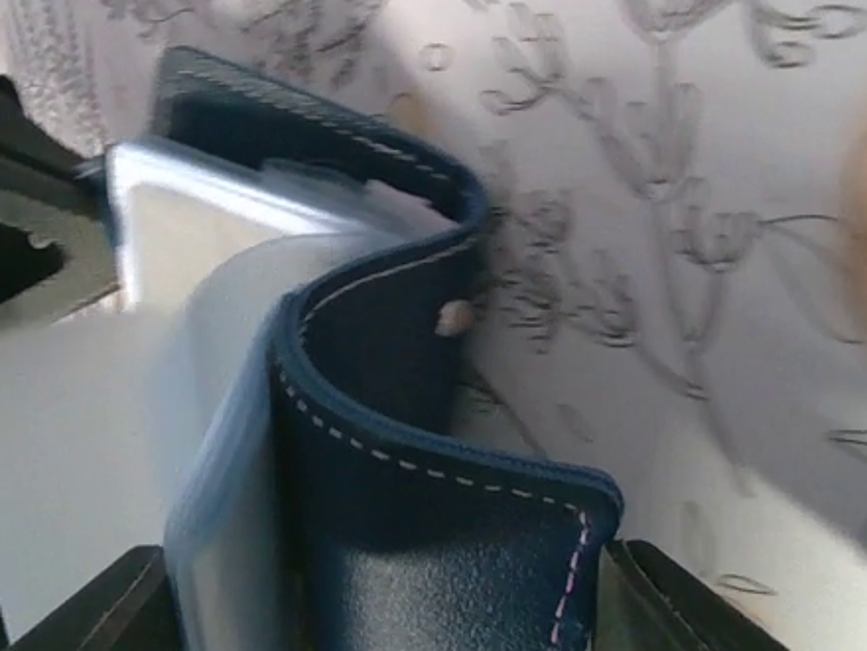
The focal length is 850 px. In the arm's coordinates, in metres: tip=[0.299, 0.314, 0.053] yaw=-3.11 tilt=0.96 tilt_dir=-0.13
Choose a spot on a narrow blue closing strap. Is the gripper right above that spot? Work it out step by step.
Narrow blue closing strap: at (452, 533)
Going straight down, the gripper lands at: (413, 581)
Gap right in the image ≈ 0.003 m
Gap up in the image ≈ 0.006 m
Image right, in the arm's axes = (cos(yaw), sin(yaw)) = (cos(-3.11), sin(-3.11)) = (-1.000, -0.032)
Image up, in the arm's axes = (-sin(yaw), cos(yaw)) = (0.032, -1.000)
Move = gap right × image right + gap up × image up = 0.003 × (-1.000, -0.032) + 0.006 × (0.032, -1.000) = (-0.003, -0.006) m
Goal = tip + move = (0.299, 0.314) + (-0.003, -0.006) = (0.296, 0.308) m
Length of the move = √((-0.003)² + (-0.006)²) = 0.007 m
Lined up (within 0.02 m)? 0.007 < 0.02, so yes
